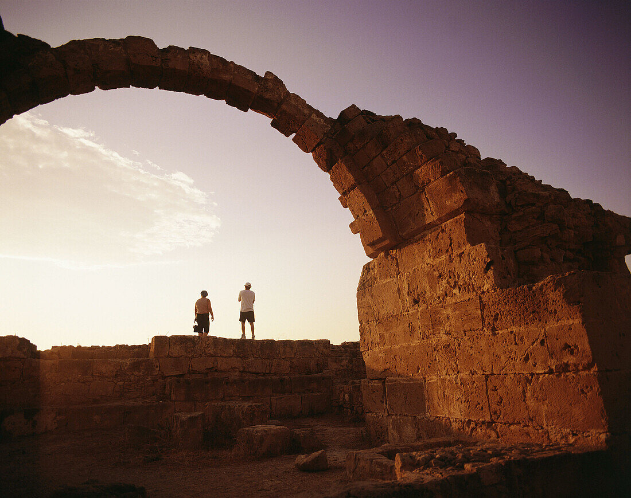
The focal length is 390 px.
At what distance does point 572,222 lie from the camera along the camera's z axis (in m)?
3.94

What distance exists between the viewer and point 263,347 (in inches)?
349

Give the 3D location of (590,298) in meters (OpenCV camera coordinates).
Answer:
(1.99, 0.36, 2.85)

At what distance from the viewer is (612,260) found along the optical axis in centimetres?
415

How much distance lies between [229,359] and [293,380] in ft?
4.98

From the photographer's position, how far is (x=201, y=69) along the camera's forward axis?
4832 millimetres

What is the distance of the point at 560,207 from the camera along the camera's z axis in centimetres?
382

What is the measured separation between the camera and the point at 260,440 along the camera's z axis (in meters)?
4.82

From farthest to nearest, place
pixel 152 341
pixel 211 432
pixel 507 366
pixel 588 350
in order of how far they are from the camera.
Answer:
1. pixel 152 341
2. pixel 211 432
3. pixel 507 366
4. pixel 588 350

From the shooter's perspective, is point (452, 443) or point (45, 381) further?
point (45, 381)

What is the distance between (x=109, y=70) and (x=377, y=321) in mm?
4302

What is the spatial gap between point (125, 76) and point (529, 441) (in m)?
5.50

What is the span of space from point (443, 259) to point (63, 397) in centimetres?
660

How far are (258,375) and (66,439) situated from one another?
381 cm

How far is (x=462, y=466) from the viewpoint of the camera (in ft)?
8.18

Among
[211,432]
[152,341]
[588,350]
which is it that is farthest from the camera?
[152,341]

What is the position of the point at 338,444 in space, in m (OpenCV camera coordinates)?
(0.30, 2.62, 5.26)

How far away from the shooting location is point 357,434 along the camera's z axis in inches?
229

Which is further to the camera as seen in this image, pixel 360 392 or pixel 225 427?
pixel 360 392

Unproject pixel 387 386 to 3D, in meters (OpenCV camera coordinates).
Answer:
(0.84, 1.61, 4.62)

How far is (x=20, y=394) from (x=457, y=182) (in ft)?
23.7

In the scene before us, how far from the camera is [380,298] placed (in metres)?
4.89

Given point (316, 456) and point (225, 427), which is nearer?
point (316, 456)
